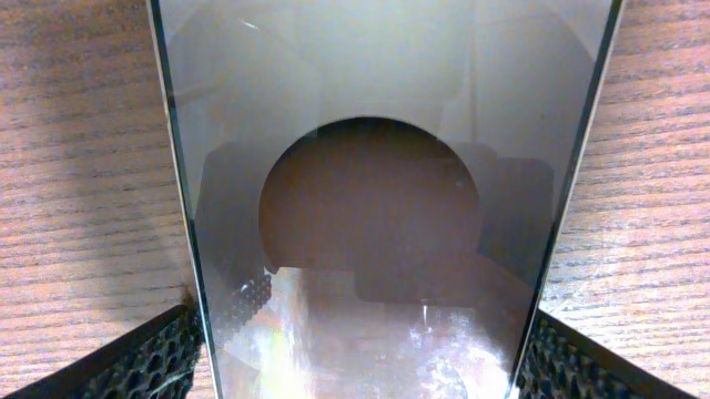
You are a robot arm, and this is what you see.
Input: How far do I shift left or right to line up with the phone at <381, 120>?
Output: Roughly 5mm to the right.
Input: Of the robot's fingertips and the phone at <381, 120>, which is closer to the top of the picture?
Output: The phone at <381, 120> is nearer the top of the picture than the robot's fingertips.
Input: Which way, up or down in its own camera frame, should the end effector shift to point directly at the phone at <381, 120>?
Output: In the picture, up.
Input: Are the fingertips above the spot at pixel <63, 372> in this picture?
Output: Yes.
